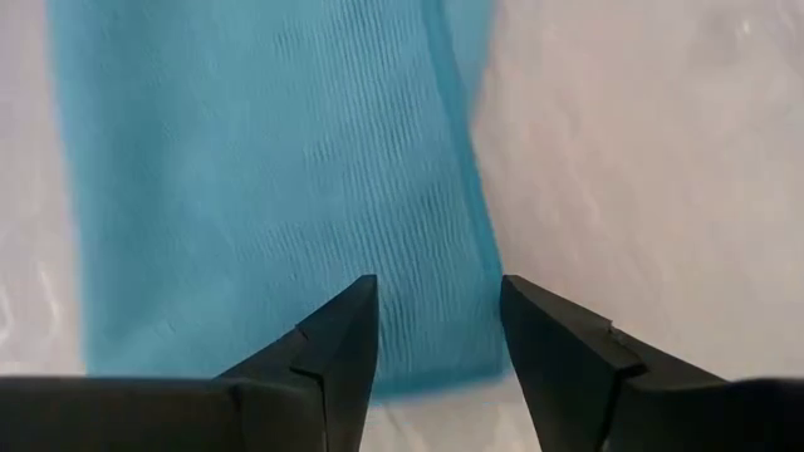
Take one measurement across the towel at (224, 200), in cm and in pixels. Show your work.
True size: about 14.7 cm
Edge pixels: (73, 208), (480, 188)
Apparent size = sqrt((480 - 73)^2 + (208 - 188)^2) = 407 px
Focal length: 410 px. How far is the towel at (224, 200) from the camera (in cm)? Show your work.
Distance from the camera = focal length * true size / apparent size = 410 * 14.7 / 407 = 14.8 cm
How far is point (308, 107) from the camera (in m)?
0.147
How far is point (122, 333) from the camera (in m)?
0.141
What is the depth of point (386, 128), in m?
0.144
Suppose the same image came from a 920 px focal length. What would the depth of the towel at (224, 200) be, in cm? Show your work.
Distance from the camera = focal length * true size / apparent size = 920 * 14.7 / 407 = 33.2 cm
